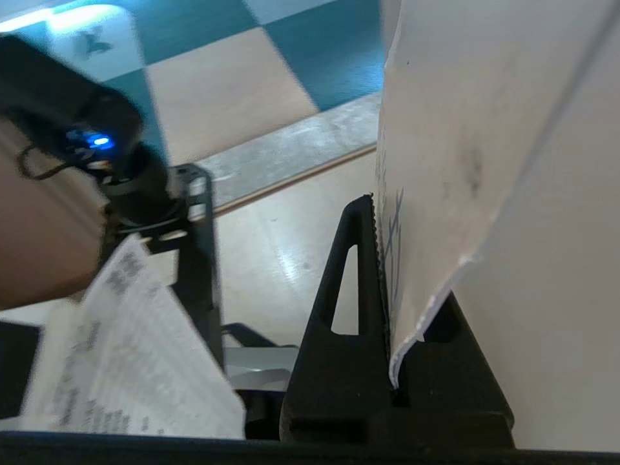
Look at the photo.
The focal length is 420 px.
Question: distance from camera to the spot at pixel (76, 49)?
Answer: 8.0 feet

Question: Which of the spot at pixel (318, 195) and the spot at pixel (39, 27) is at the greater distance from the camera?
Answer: the spot at pixel (39, 27)

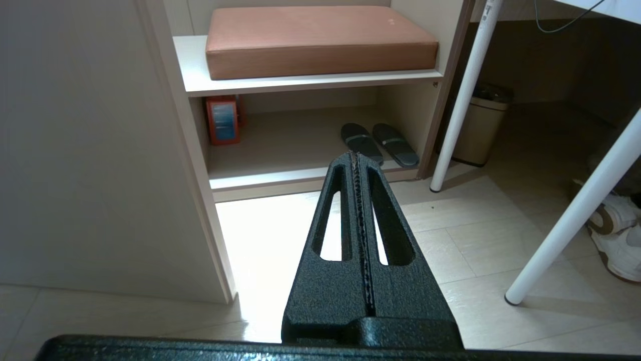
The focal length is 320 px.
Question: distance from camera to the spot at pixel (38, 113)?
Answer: 1.7 feet

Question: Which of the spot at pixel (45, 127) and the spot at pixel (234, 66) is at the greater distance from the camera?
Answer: the spot at pixel (234, 66)

